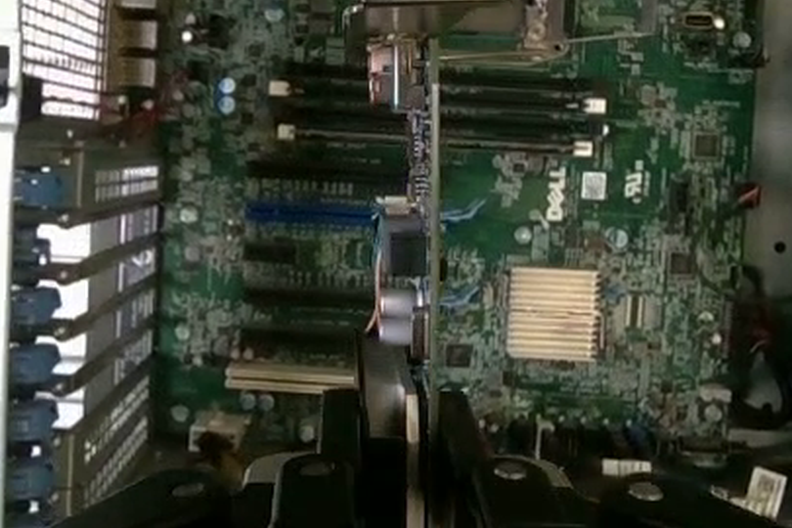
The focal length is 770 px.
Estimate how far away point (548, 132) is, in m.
0.367
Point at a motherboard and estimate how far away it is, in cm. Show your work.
Pixel: (570, 268)
Edge pixels: (131, 112), (750, 135)
Apparent size = √((750 - 131)² + (135 - 112)²) = 619 px
Physical size ≈ 29.6 cm
Distance from the camera = focal length · physical size / apparent size = 770 · 29.6 / 619 = 36.8 cm
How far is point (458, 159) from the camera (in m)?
0.373
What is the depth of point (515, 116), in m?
0.368
